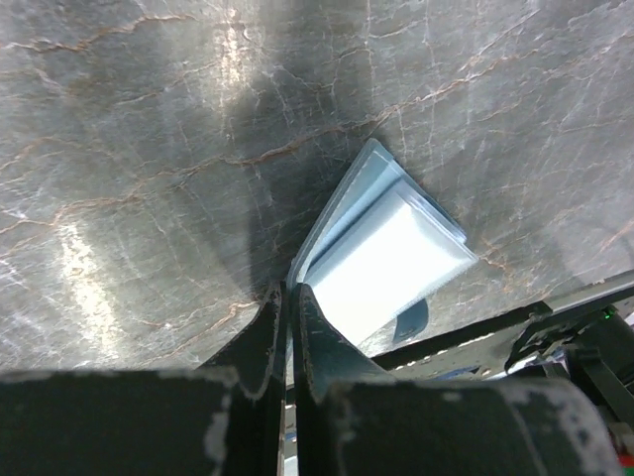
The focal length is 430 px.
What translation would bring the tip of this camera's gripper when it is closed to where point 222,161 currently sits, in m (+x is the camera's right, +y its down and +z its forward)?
(-0.026, -0.047, 0.008)

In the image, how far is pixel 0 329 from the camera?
16.7 centimetres

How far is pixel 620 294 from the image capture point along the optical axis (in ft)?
1.593

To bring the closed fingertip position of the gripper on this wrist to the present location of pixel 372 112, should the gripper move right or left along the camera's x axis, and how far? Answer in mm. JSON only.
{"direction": "right", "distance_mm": 31}

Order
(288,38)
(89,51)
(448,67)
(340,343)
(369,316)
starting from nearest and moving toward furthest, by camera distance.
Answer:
1. (340,343)
2. (89,51)
3. (288,38)
4. (448,67)
5. (369,316)

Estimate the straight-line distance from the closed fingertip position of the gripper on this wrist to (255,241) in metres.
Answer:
0.051

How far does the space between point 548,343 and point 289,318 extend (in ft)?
1.457

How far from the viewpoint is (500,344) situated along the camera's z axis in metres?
0.444

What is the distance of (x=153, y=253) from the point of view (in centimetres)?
17.3

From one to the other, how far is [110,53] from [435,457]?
0.128 m

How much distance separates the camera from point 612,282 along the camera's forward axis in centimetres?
45.9

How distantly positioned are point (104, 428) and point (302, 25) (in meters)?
0.132

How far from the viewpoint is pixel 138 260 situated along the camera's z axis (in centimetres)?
17.3

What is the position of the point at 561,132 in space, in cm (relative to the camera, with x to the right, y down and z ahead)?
(13.0, -5.6, 23.3)

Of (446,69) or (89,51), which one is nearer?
(89,51)

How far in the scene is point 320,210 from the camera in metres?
0.197

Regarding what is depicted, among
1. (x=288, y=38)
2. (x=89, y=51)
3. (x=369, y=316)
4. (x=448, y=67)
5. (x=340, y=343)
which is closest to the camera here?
(x=340, y=343)

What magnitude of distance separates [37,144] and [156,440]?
12.7 centimetres

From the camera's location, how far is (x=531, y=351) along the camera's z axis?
0.474 meters

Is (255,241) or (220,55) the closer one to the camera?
(220,55)

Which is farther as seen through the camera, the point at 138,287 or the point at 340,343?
the point at 138,287

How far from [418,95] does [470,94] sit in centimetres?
2.7

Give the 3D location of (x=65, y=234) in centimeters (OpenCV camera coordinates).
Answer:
(-9.1, -0.1, 15.0)

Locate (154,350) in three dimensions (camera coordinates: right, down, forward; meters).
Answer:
(-0.085, 0.058, 0.218)

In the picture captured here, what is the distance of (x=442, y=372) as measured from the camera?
433 millimetres

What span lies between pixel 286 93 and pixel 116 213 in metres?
0.075

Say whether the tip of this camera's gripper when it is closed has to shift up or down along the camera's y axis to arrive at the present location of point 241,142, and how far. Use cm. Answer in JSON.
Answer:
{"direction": "up", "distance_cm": 5.4}
